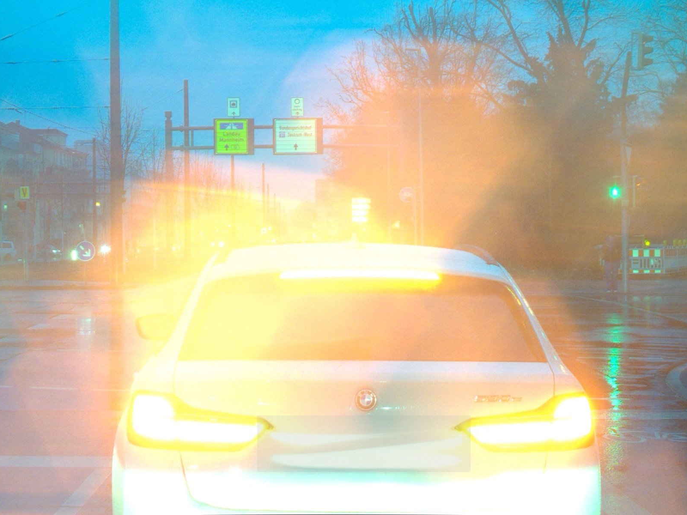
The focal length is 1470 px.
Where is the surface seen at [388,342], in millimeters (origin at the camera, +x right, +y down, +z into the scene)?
(150, 279, 4894)

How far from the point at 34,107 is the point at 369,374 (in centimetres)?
4507

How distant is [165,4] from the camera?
2681 inches

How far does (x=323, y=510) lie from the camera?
15.8ft

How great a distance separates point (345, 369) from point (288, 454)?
1.11 feet

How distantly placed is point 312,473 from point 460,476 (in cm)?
49

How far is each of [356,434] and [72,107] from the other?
40.6 m

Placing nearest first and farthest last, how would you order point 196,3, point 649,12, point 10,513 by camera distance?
point 10,513
point 649,12
point 196,3

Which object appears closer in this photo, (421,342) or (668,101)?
(421,342)

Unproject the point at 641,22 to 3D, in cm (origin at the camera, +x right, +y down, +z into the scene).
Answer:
(335, -262, 1659)

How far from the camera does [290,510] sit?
15.9 ft

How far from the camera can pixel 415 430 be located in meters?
4.87

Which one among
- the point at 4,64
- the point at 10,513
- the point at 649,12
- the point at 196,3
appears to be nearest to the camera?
the point at 10,513

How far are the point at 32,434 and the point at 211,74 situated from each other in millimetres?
64884

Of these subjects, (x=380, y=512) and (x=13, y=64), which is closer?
(x=380, y=512)

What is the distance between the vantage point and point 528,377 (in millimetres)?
4933

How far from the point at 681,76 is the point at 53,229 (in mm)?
30669

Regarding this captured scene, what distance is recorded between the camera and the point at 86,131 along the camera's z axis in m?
44.5

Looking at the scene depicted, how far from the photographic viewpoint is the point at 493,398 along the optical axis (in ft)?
16.0

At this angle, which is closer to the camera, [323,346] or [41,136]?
[323,346]

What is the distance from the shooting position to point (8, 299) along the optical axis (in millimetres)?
44131

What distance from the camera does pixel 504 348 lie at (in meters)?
4.88

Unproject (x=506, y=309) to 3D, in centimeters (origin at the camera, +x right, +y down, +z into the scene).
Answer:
(54, 17, 489)
